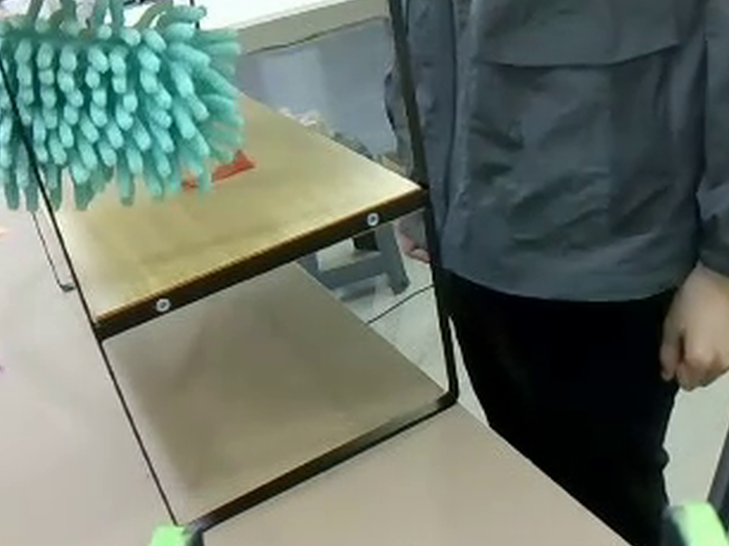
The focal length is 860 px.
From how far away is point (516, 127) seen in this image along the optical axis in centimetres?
66.5

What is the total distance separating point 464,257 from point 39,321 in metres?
0.404

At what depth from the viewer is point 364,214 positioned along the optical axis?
0.484 m

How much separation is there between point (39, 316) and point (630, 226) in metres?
0.547

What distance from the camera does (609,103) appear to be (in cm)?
61.2

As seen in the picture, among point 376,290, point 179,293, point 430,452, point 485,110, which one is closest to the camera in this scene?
point 179,293

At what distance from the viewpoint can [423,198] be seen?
1.632 feet

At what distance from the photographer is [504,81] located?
2.140 feet

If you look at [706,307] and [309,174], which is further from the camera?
[706,307]

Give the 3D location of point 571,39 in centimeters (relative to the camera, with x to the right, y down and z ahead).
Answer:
(15.2, -17.4, 60.3)

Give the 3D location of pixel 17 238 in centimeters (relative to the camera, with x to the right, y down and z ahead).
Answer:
(-41.4, -4.2, 96.4)

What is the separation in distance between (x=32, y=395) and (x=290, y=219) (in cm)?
32.1

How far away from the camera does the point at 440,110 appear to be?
2.481 feet

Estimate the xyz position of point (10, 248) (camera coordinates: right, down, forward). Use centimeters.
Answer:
(-41.3, -3.0, 94.1)

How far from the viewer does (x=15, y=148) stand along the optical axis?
384 millimetres

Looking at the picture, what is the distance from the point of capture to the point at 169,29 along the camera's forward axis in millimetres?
396

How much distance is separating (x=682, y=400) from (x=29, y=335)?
1419mm

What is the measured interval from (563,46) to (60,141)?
0.380 meters

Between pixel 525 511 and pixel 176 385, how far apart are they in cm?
29.7

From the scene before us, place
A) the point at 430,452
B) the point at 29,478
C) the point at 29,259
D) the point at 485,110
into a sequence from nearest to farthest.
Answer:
the point at 430,452, the point at 29,478, the point at 485,110, the point at 29,259

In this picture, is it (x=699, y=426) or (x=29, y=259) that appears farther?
(x=699, y=426)

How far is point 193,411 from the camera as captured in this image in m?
0.616

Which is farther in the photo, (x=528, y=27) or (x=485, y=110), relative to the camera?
(x=485, y=110)
